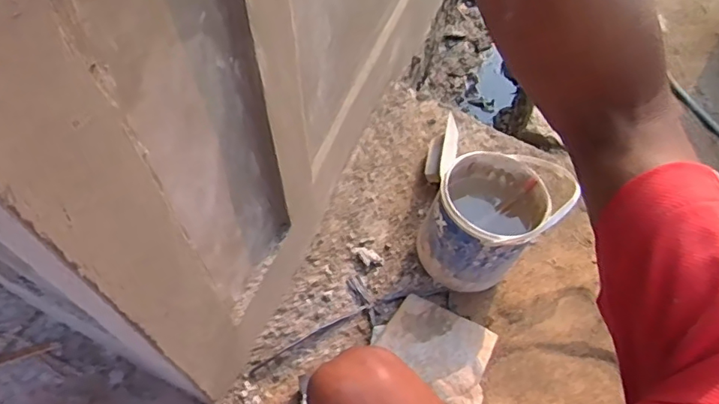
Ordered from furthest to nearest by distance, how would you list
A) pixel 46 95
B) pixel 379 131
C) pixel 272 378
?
pixel 379 131
pixel 272 378
pixel 46 95

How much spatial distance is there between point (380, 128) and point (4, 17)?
869mm

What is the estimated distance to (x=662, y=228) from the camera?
0.901 feet

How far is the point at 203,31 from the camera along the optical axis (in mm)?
465

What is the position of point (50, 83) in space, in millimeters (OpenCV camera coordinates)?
(-181, -69, 309)

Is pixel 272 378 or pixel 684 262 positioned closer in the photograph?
pixel 684 262

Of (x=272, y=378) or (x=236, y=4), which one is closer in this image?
(x=236, y=4)

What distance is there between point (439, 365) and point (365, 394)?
1.145 feet

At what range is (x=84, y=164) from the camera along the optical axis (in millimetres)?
351

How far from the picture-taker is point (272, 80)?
58.3cm

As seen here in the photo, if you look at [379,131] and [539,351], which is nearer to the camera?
[539,351]

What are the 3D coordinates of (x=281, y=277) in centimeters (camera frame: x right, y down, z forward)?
(-13.2, 12.8, 89.3)

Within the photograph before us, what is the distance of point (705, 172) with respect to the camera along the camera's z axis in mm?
288

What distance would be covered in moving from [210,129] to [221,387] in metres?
0.385

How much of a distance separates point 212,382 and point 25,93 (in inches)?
19.72

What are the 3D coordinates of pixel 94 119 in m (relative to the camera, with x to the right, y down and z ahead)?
(-0.175, -0.054, 0.348)

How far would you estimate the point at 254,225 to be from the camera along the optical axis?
71.5cm

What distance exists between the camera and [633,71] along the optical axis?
0.956 ft

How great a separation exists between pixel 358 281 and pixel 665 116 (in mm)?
680

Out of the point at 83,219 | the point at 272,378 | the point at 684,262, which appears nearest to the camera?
the point at 684,262

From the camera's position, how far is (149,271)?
470 millimetres

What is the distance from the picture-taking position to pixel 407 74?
1260 mm

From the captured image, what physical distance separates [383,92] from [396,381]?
743 millimetres
